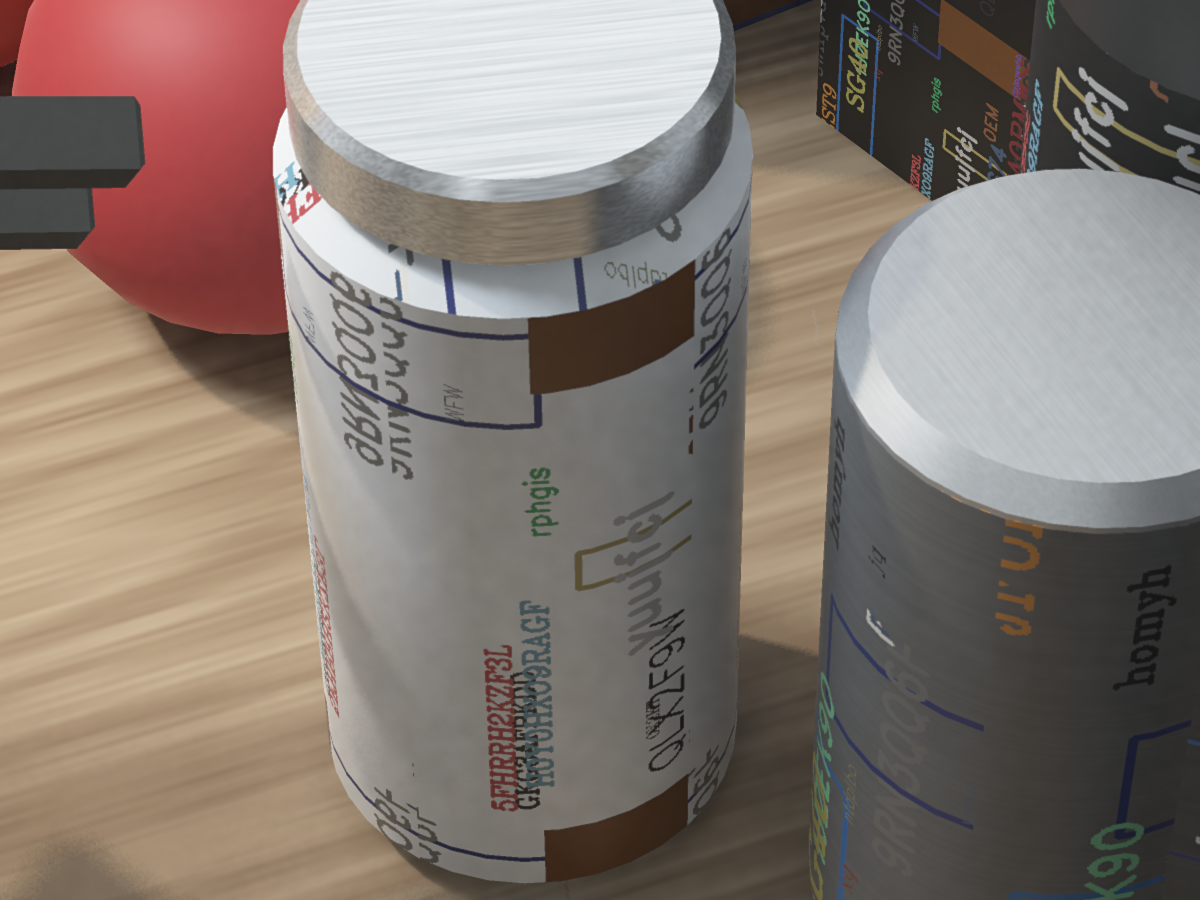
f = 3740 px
Query: Checking: how far is the jar near (521, 414) from my camera right now? Roughly is fine. Use a full sentence.
Result: The estimated depth of the jar near (521, 414) from the camera is 0.49m.
Query: distance from camera to the point at (295, 790)? Roughly is fine. Use a full sentence.
Result: From where the picture was taken, the point at (295, 790) is about 0.59m away.
Query: Verify: the point at (1087, 280) has smaller depth from the camera than the point at (69, 899).
Result: yes
Query: Range to the point at (1062, 356)? Roughly is fine. Use a full sentence.
Result: In camera coordinates, the point at (1062, 356) has a depth of 0.48m.
Query: Say how far the point at (477, 471) is from the point at (1062, 356). Roughly is fine. Use a full sentence.
Result: The distance of the point at (477, 471) from the point at (1062, 356) is about 0.08m.
Query: Depth to the point at (283, 471), please. Roughly is fine. Use a full sentence.
Result: The distance from the camera to the point at (283, 471) is 0.64m.
